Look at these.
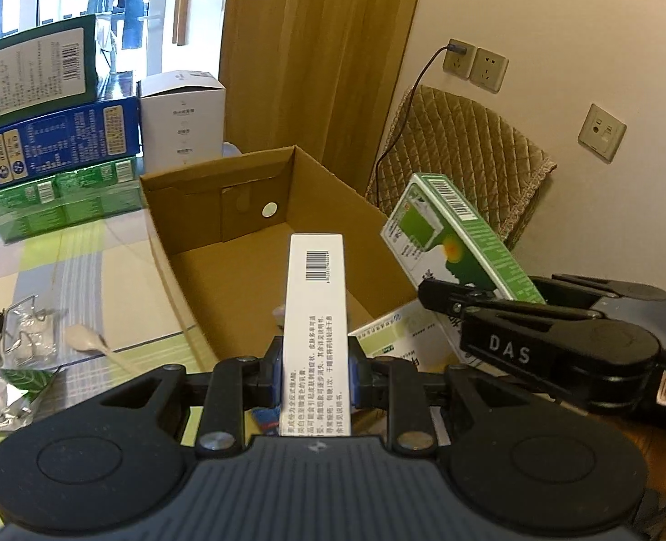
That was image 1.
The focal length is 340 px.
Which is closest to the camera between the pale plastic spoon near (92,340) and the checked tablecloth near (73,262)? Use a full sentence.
Between the checked tablecloth near (73,262) and the pale plastic spoon near (92,340), the nearer to the camera turns out to be the pale plastic spoon.

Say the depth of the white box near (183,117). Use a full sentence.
The white box near (183,117) appears at a camera distance of 43.0cm.

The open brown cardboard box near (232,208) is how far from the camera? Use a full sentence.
Looking through the camera, the open brown cardboard box near (232,208) is about 42.9cm away.

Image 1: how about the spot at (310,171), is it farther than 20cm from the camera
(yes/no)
Yes.

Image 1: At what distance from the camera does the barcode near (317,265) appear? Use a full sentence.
Seen from the camera, the barcode near (317,265) lies at a depth of 15.4cm.

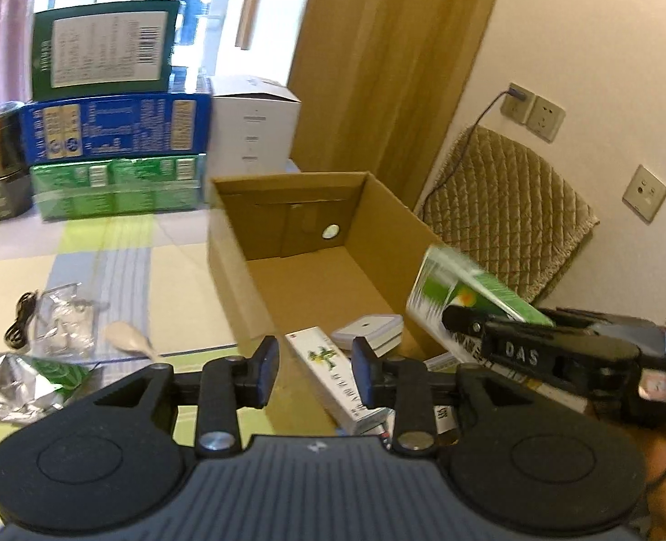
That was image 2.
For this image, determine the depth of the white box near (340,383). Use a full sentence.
Seen from the camera, the white box near (340,383) lies at a depth of 29.0cm.

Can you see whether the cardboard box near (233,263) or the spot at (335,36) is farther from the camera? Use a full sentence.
Checking the cardboard box near (233,263) against the spot at (335,36), the farther from the camera turns out to be the spot at (335,36).

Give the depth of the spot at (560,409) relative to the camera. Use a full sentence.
The spot at (560,409) has a depth from the camera of 6.3cm.

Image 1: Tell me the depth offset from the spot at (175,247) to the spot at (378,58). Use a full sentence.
Relative to the spot at (175,247), the spot at (378,58) is further back by 33.2cm.

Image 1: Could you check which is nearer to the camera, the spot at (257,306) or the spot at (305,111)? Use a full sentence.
Of the spot at (257,306) and the spot at (305,111), the shallower in depth is the spot at (257,306).

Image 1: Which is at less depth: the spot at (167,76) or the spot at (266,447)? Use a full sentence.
Of the spot at (167,76) and the spot at (266,447), the camera is closer to the spot at (266,447).

